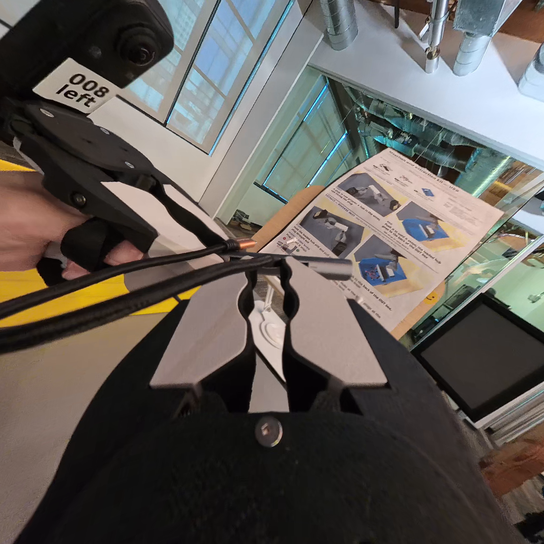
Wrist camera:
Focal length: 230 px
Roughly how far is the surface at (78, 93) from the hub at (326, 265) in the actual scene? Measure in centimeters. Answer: 18.5
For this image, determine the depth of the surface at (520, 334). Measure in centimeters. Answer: 65.1
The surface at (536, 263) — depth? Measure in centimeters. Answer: 451.2
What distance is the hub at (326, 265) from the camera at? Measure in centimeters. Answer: 15.4
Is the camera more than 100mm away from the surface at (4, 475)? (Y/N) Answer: Y
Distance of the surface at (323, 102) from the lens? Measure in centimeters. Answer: 408.5
